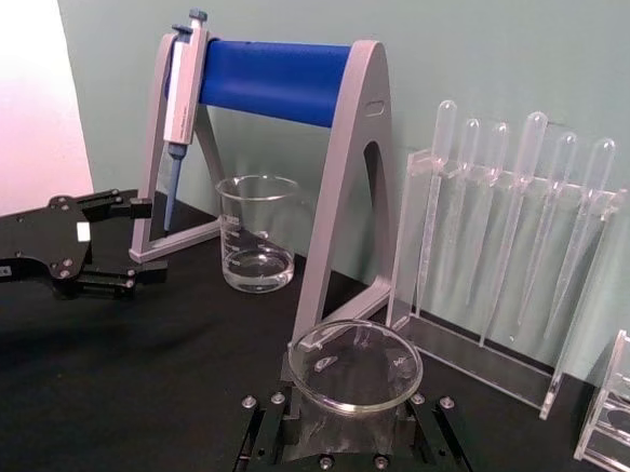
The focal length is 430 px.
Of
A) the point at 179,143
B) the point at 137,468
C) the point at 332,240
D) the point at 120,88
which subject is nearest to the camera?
the point at 137,468

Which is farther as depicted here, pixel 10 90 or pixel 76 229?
pixel 10 90

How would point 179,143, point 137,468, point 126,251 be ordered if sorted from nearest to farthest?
point 137,468 < point 179,143 < point 126,251

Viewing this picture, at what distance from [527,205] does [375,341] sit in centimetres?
27.0

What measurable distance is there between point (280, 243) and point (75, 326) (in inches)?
8.68

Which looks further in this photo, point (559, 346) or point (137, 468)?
point (559, 346)

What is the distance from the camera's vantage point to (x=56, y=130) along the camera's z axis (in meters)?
0.908

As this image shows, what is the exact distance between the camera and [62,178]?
0.948m

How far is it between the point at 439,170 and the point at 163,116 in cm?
32.7

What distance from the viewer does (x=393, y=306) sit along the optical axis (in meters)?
0.407

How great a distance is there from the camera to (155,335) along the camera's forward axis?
41.1cm

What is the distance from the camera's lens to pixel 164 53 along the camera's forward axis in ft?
1.578

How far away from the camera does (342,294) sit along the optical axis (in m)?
0.494

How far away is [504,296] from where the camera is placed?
40.5 centimetres

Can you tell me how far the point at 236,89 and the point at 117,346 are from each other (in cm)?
27.0

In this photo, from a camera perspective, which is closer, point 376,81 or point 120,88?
point 376,81

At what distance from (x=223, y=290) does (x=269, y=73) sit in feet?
0.795

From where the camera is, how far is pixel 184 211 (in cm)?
70.4

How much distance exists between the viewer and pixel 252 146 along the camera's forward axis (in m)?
0.589

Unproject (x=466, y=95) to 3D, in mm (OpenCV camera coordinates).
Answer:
(135, -126, 374)

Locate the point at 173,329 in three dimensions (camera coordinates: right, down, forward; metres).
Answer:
(-0.138, 0.092, 0.419)

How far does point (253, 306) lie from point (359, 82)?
25.9cm

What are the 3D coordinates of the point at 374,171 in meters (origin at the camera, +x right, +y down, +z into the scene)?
(0.056, -0.061, 0.397)
